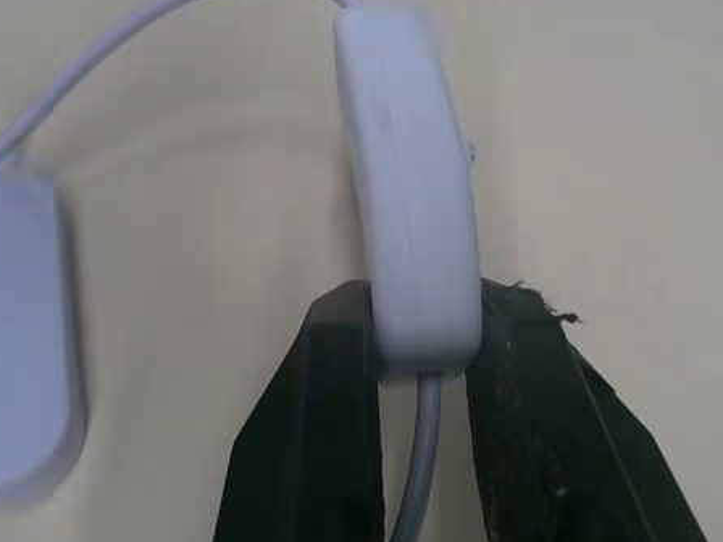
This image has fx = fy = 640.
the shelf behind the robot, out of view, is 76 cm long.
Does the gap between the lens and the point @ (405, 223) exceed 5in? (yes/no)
No

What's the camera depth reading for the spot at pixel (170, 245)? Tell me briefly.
6in from the camera.

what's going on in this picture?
a gripper with two dark jaws is around a white, rounded block with a cord, over a pale surface, with another pale rounded object at the left edge.

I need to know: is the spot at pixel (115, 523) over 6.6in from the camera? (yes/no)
No

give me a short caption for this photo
dark gripper jaws around a white corded block

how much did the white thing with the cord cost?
i can't tell its price from a photo.

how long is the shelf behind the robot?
the shelf is 76 cm long.

